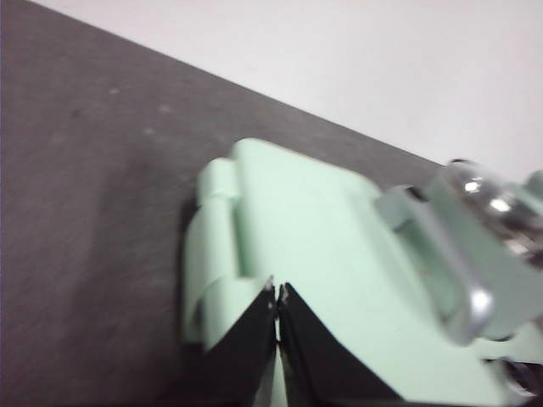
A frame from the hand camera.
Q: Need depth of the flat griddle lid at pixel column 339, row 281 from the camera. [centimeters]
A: Approximately 25.2 cm.
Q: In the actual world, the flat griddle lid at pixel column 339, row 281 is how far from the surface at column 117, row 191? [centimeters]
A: Approximately 22.0 cm.
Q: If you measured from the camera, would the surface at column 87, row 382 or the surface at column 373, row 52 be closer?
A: The surface at column 87, row 382.
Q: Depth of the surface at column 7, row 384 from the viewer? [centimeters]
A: Approximately 20.3 cm.
